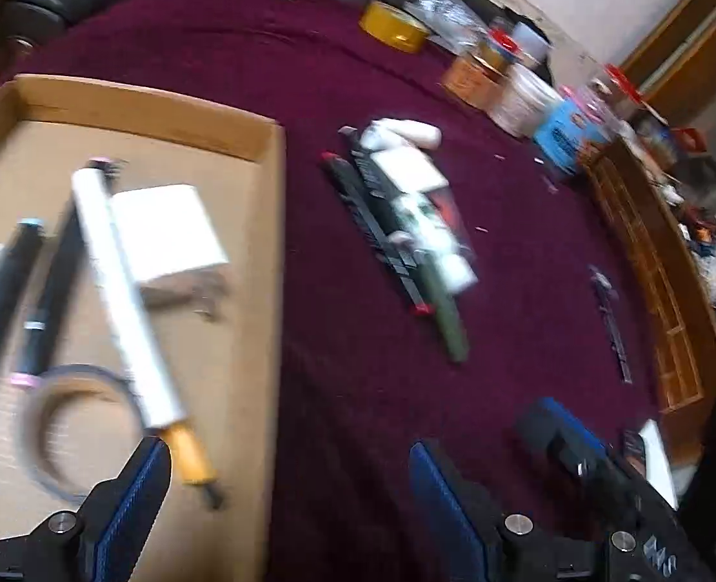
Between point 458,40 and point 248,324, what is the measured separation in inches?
57.15

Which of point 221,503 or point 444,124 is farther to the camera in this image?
point 444,124

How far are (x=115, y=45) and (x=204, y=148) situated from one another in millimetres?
183

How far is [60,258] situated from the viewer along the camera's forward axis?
6.05 inches

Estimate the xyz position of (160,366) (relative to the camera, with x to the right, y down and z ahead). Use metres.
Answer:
(-0.081, 0.030, 0.146)

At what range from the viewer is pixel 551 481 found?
0.890ft

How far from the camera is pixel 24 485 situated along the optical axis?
0.10 metres

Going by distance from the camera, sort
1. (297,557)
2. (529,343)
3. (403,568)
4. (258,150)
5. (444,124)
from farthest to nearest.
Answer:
(444,124), (529,343), (258,150), (403,568), (297,557)

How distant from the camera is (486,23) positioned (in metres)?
1.25

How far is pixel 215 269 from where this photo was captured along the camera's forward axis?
0.18 meters

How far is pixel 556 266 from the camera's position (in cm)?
44.0

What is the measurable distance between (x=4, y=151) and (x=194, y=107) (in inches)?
5.48

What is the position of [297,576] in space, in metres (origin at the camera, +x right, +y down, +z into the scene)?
(-0.024, 0.136, 0.152)

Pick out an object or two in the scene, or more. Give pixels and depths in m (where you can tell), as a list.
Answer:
- yellow handle (187, 452): 0.144 m
- white charger block (169, 235): 0.177 m
- tape ring (73, 426)
- wooden rack (649, 272)
- yellow tape roll (393, 26): 0.551 m
- shallow cardboard tray (276, 200): 0.212 m

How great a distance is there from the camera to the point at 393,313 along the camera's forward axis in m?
0.27

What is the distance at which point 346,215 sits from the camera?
295 millimetres

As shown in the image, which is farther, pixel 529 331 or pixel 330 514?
pixel 529 331

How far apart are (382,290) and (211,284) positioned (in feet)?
0.41
